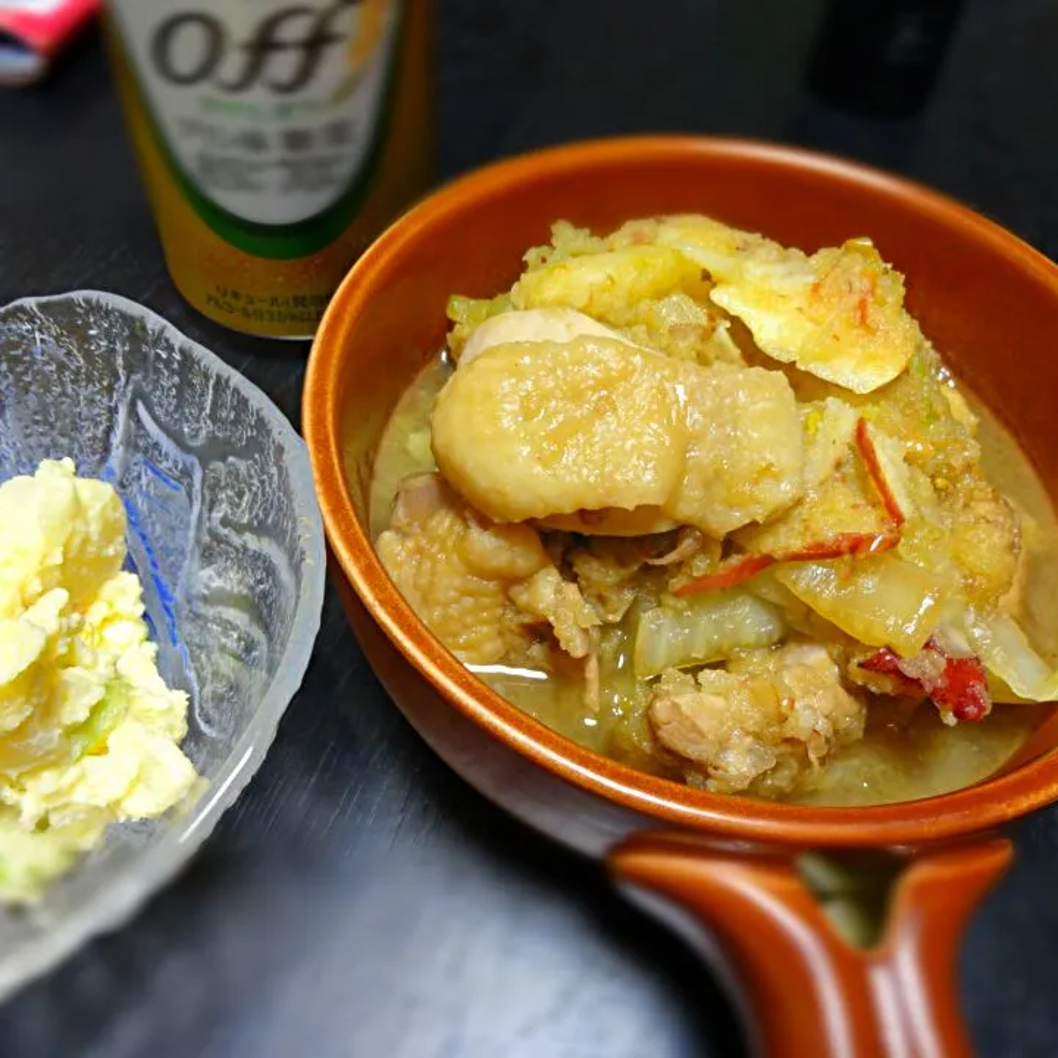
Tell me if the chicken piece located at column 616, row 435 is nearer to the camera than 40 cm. yes
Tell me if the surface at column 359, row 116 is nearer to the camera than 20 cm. no
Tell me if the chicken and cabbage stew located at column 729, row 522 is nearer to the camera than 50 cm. yes
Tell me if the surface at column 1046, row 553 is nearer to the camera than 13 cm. no
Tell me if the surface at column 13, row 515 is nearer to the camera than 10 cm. no
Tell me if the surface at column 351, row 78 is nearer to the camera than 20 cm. no
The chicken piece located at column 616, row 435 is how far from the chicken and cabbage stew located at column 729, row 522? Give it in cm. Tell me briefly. About 2.6 cm, straight-line.
